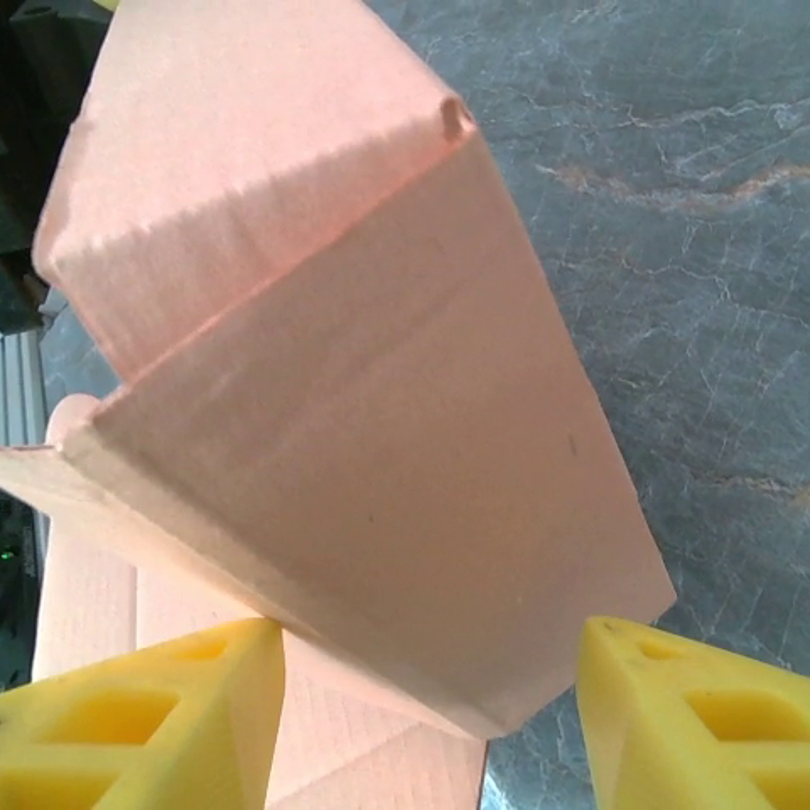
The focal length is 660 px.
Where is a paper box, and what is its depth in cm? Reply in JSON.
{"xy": [351, 434], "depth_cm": 6.6}
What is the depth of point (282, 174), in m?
0.06
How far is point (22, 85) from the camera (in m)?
0.15
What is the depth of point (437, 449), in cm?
7.3
